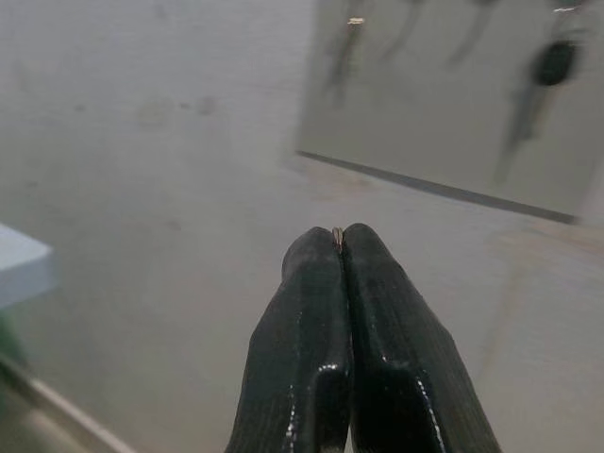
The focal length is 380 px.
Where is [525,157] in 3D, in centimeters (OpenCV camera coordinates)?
(21.2, -6.2, 36.1)

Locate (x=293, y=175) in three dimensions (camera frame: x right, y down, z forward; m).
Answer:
(-0.009, -0.059, 0.472)

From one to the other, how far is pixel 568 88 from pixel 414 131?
13.4cm

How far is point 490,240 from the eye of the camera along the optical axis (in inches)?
15.65

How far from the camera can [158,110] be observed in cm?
53.7

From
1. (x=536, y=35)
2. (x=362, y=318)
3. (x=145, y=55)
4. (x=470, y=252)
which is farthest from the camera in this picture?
(x=145, y=55)

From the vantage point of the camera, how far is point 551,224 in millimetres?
370

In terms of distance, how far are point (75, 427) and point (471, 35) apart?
1105 mm

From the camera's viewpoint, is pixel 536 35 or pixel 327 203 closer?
pixel 536 35

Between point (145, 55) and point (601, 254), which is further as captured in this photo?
point (145, 55)

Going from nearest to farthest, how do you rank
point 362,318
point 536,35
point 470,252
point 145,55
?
point 362,318
point 536,35
point 470,252
point 145,55

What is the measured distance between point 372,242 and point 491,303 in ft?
1.27

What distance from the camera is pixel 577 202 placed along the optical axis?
355mm

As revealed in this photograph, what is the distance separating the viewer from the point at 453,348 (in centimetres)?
6.4

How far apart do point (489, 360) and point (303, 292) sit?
44.5cm

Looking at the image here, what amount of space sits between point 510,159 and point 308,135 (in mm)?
214

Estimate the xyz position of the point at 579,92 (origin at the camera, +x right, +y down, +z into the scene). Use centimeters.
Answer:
(24.0, -11.2, 32.8)

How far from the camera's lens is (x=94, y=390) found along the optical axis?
844 millimetres

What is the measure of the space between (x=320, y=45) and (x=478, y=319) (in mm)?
348

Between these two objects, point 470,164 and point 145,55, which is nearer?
point 470,164

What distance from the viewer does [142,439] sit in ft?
2.73

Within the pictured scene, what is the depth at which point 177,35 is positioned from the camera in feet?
1.61

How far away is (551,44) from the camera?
32.6 centimetres
